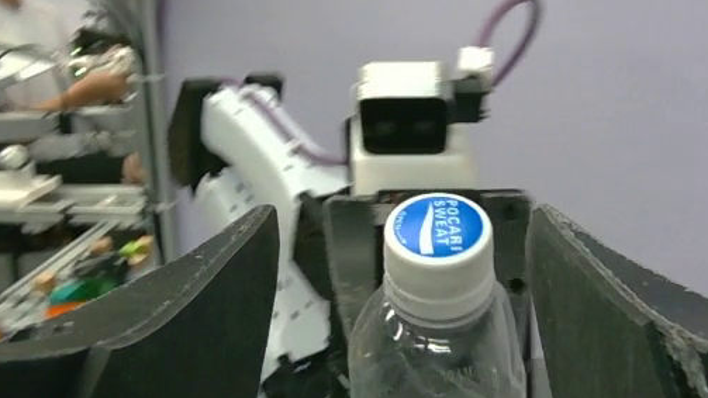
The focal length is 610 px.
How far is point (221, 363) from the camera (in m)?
0.10
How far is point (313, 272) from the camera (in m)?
0.42
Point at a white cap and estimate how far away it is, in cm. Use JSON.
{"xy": [439, 253], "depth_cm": 15.3}
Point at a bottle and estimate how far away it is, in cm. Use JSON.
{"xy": [435, 363], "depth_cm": 16.3}
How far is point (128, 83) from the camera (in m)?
0.76
